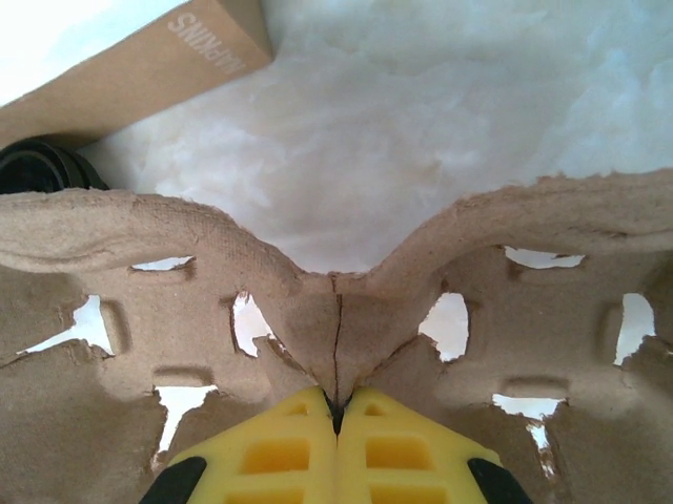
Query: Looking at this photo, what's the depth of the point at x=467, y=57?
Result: 0.187 m
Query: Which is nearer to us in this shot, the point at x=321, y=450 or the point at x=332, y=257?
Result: the point at x=321, y=450
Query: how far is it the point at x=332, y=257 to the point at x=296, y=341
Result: 0.116 m
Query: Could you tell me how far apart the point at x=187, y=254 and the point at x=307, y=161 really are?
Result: 0.134 m
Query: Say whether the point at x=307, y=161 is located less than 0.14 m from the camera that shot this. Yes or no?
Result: no
